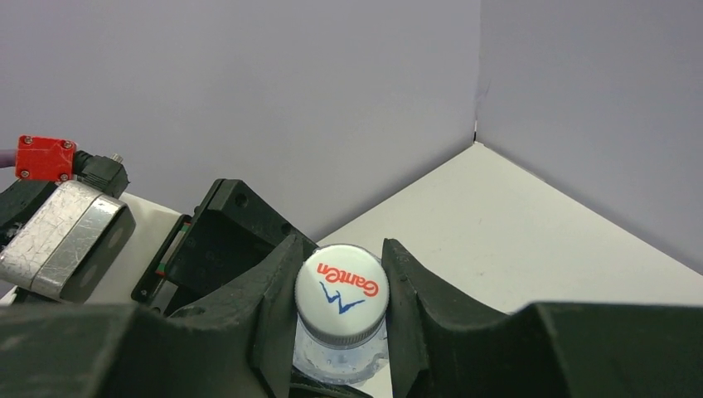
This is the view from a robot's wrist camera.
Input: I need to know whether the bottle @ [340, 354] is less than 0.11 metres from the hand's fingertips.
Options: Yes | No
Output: Yes
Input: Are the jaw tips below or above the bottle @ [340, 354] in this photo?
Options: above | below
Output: above
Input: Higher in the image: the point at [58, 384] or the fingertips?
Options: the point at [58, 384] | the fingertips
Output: the fingertips
